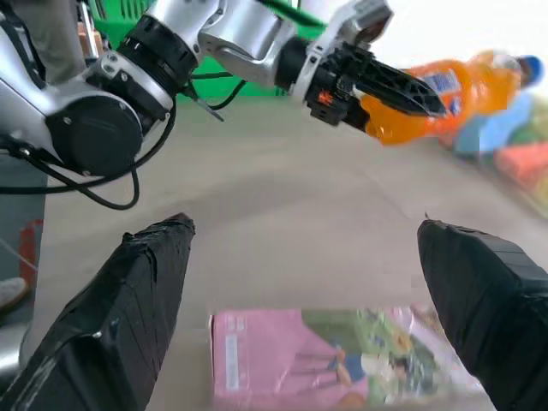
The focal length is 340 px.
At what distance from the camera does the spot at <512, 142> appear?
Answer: 533 millimetres
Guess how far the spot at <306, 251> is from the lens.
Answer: 349 millimetres
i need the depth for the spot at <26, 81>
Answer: 217 millimetres
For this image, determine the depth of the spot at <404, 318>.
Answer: 235 millimetres
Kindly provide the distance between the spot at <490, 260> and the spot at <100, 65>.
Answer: 271 millimetres
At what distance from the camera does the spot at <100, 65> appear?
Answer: 247 millimetres
